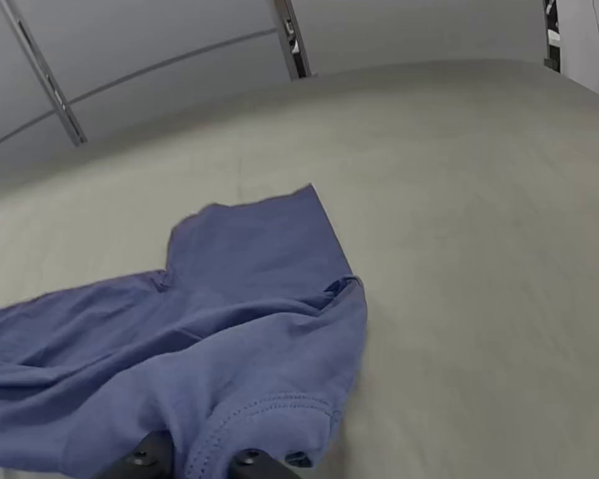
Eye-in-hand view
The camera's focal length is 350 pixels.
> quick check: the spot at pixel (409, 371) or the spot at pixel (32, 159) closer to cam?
spot at pixel (409, 371)
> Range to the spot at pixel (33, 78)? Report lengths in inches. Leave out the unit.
45.6
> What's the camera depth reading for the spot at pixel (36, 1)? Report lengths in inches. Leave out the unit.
38.2
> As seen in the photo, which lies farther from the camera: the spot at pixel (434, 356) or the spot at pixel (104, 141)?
spot at pixel (104, 141)
